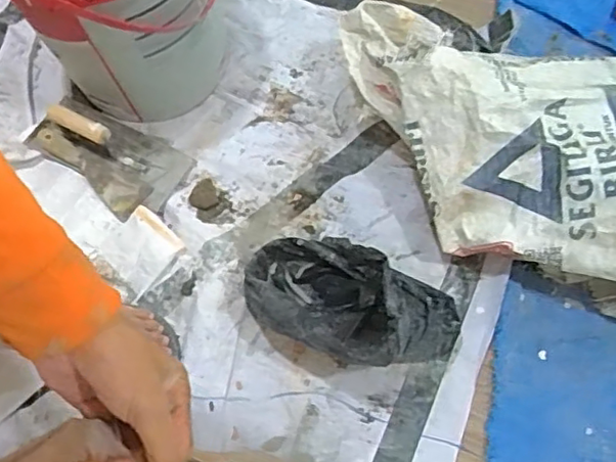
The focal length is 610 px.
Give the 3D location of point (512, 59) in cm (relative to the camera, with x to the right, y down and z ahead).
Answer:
(29.2, -24.5, 87.9)

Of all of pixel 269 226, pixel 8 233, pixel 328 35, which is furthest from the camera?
pixel 328 35

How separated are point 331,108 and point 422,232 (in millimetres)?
258

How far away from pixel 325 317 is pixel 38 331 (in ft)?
1.704

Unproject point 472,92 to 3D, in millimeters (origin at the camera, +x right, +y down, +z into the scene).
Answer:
(213, -179, 795)

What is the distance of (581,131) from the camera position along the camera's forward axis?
2.641 feet

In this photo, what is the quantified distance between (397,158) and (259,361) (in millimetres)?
374

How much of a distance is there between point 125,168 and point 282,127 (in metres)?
0.260

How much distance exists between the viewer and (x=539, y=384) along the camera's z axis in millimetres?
841

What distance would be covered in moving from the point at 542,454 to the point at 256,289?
0.435m

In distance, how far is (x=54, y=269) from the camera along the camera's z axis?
33.5 cm

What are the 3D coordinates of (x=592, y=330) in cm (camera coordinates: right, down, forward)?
(39.8, 13.9, 85.9)

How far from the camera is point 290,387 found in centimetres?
86.0

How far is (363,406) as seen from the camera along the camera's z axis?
0.847 metres

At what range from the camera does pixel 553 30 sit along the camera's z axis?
1.036 meters

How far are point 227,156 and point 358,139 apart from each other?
8.34 inches

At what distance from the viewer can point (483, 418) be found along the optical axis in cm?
83.0

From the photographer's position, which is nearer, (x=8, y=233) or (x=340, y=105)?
(x=8, y=233)

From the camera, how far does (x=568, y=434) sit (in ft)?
2.670

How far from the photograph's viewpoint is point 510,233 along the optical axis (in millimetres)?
816

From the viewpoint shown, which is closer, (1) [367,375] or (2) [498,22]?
(1) [367,375]

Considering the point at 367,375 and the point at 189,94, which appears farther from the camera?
the point at 189,94

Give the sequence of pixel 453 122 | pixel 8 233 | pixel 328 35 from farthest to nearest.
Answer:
pixel 328 35, pixel 453 122, pixel 8 233
